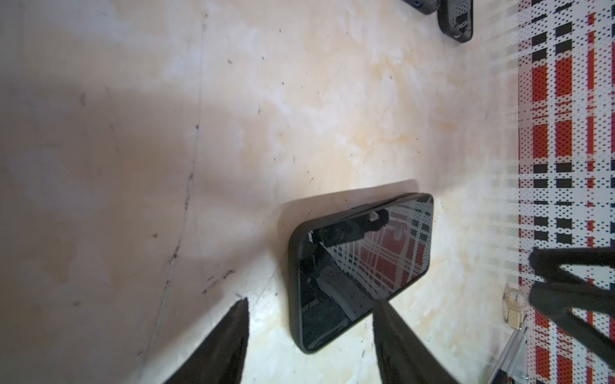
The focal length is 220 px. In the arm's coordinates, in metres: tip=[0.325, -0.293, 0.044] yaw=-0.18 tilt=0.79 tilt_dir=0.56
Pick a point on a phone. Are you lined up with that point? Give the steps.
Phone: pixel (363, 266)
Going straight down, the gripper lands at: (274, 289)
Error right in the image ≈ 0.060 m
Error up in the image ≈ 0.005 m
Image right, in the arm's axes = (cos(yaw), sin(yaw)) = (cos(-0.18), sin(-0.18)) = (0.984, -0.179)
Image up, in the arm's axes = (-sin(yaw), cos(yaw)) = (0.179, 0.984)
Move = error right × image right + error up × image up = 0.060 × (0.984, -0.179) + 0.005 × (0.179, 0.984) = (0.060, -0.006) m
New position = tip + move = (0.325, -0.293) + (0.060, -0.006) = (0.385, -0.299) m
Distance to move = √(0.060² + (-0.006)²) = 0.060 m
Lined up (within 0.02 m)? 0.060 ≥ 0.02, so no
